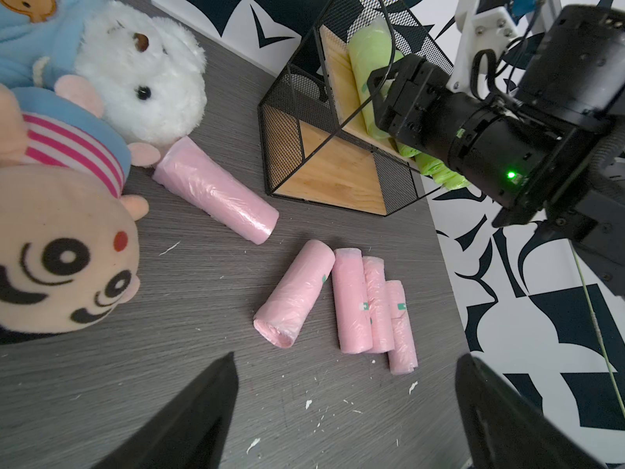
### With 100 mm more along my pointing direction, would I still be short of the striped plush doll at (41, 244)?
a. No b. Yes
a

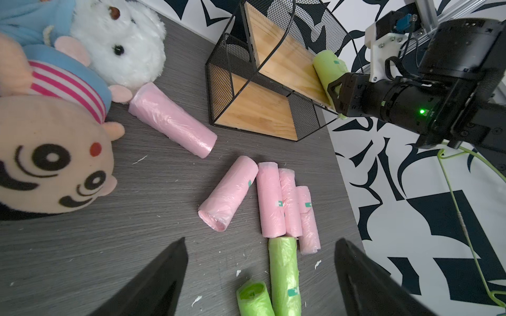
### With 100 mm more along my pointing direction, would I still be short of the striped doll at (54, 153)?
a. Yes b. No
b

